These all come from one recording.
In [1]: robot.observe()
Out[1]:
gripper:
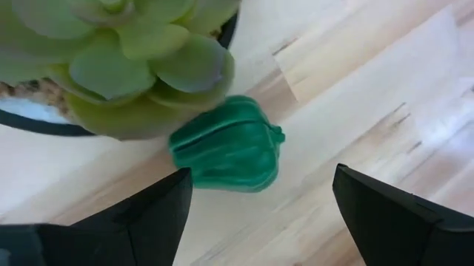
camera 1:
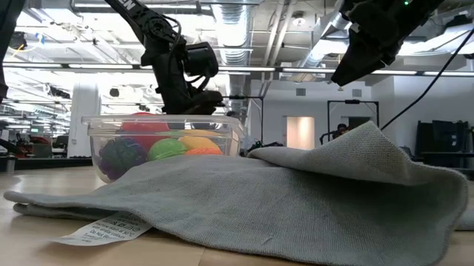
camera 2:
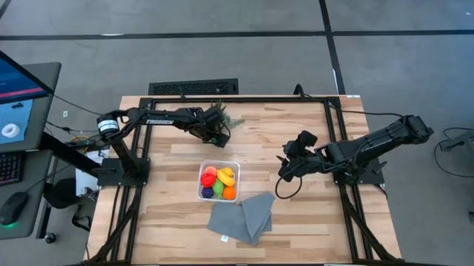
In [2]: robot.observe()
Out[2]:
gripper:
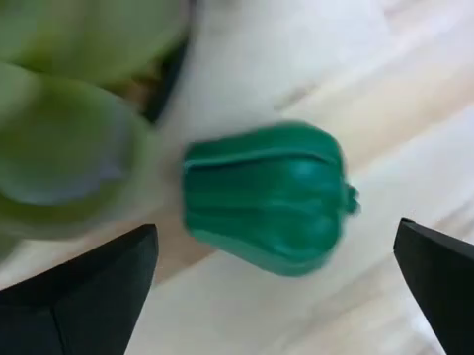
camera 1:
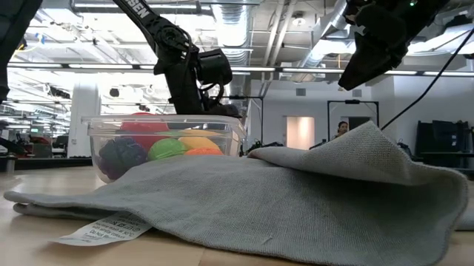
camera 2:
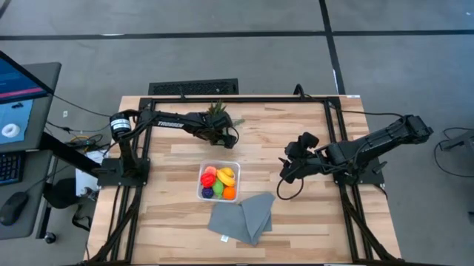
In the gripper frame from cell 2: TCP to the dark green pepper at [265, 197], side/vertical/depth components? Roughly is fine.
0 cm to the left / 2 cm up / 1 cm back
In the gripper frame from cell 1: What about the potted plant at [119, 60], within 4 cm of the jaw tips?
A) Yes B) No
B
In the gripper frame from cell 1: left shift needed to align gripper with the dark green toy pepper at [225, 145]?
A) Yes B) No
A
